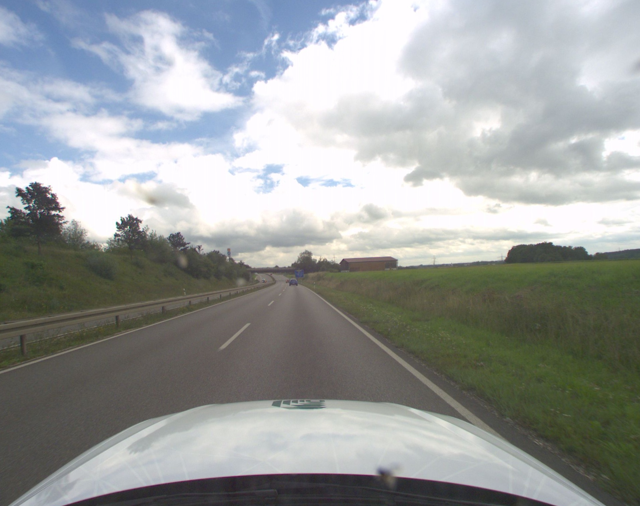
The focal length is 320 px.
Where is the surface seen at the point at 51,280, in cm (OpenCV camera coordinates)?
(-2471, 246, 2762)

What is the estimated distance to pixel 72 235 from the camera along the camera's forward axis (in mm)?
48764

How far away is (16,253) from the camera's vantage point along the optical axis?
28611 mm

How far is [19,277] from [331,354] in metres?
31.0

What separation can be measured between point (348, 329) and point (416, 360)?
3.71 m

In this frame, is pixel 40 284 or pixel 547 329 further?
pixel 40 284

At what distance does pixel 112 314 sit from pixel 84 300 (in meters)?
23.7

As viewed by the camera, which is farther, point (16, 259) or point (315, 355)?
point (16, 259)

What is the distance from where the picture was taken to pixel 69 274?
31.8m

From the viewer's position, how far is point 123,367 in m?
5.44

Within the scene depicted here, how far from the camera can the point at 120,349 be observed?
7023 mm

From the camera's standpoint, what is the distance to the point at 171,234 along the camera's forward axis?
7252 cm

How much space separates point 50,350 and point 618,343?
479 inches

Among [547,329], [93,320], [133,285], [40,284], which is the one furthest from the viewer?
[133,285]

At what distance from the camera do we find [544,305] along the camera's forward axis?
29.7ft

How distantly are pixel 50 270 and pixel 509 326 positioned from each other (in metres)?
38.1

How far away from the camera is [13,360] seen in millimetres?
6229

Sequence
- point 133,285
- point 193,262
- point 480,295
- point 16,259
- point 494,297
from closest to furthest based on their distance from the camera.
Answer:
point 494,297, point 480,295, point 16,259, point 133,285, point 193,262

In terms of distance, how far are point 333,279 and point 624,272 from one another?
5633 cm

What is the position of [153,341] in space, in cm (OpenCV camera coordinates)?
(-439, 228, 801)

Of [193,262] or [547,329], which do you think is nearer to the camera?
[547,329]

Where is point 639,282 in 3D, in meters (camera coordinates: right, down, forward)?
(7.66, 0.74, 8.49)

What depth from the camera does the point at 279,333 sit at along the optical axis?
8.92 m
